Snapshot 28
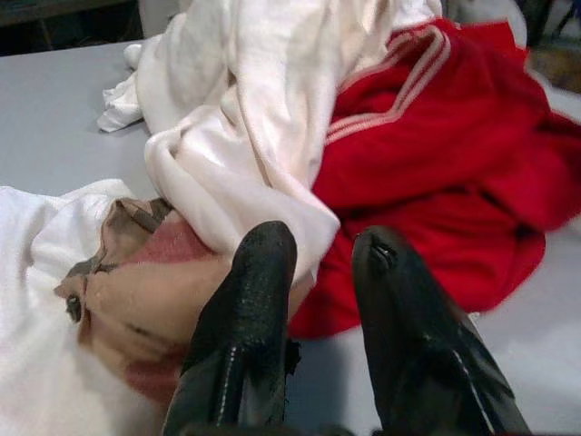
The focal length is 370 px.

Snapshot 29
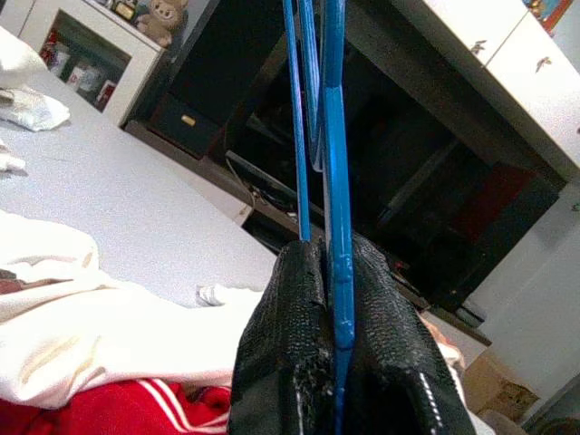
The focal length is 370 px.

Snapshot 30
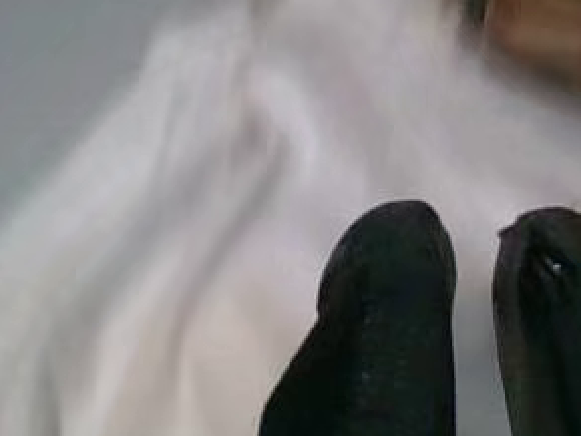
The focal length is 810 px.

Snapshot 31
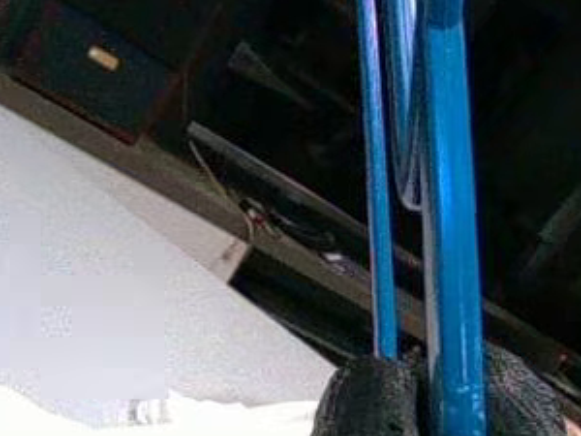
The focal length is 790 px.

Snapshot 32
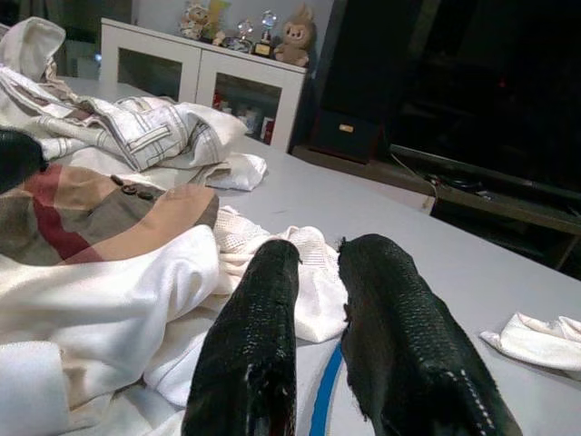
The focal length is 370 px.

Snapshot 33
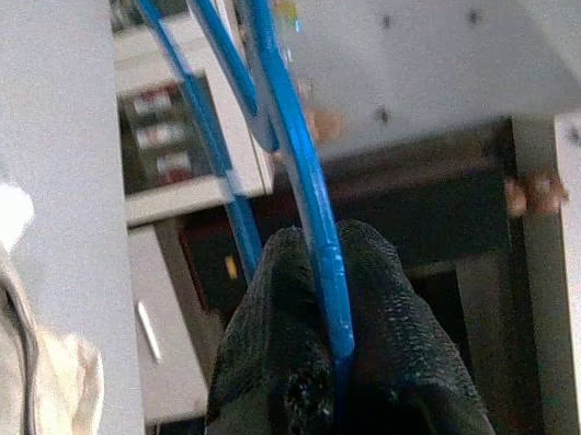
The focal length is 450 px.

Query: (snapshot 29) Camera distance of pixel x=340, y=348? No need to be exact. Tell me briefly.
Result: 63 millimetres from the camera.
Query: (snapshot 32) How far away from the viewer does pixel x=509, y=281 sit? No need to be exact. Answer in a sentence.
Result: I'd say 477 millimetres.
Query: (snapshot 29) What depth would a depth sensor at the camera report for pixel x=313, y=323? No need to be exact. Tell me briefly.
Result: 62 millimetres from the camera.
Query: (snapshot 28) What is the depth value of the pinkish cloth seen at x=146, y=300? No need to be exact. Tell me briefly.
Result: Maybe 120 millimetres.
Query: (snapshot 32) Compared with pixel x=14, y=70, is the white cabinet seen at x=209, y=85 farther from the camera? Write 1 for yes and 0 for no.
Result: 1
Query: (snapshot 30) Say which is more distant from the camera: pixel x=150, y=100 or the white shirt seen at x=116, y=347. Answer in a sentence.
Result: Pixel x=150, y=100 is deeper.
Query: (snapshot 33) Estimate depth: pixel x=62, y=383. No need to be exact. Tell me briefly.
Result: About 271 millimetres from the camera.
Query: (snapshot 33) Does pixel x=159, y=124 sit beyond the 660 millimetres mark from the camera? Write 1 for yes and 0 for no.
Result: 1
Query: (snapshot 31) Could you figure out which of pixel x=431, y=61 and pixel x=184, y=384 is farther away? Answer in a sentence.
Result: I'd go with pixel x=184, y=384.
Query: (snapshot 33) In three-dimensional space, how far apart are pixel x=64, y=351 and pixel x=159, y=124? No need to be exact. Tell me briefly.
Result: Just about 832 millimetres.
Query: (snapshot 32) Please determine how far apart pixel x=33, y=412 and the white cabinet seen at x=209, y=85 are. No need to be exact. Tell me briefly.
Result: Around 1227 millimetres.
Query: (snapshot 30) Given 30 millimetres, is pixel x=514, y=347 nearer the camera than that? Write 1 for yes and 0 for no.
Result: 0
